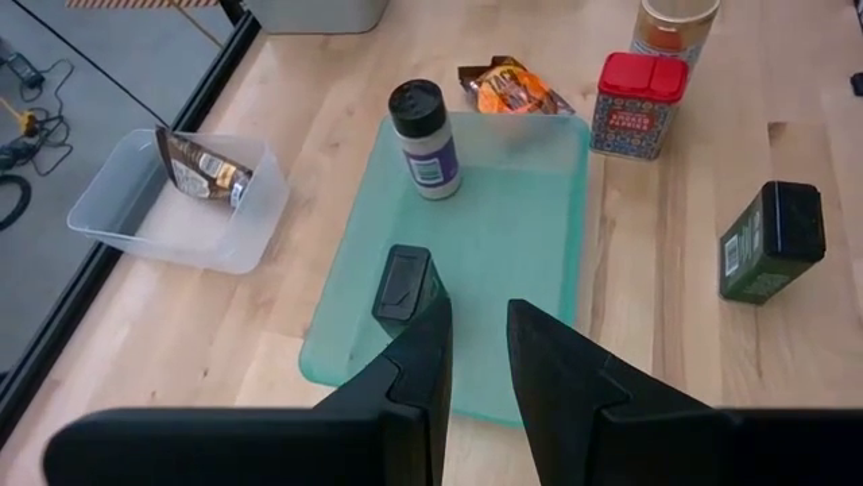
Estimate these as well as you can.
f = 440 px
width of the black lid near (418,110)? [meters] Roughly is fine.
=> About 0.04 m, judging by the image.
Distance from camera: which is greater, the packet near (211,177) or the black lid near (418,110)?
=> I'd go with the packet.
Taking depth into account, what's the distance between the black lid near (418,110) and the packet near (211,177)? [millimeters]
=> About 242 mm apart.
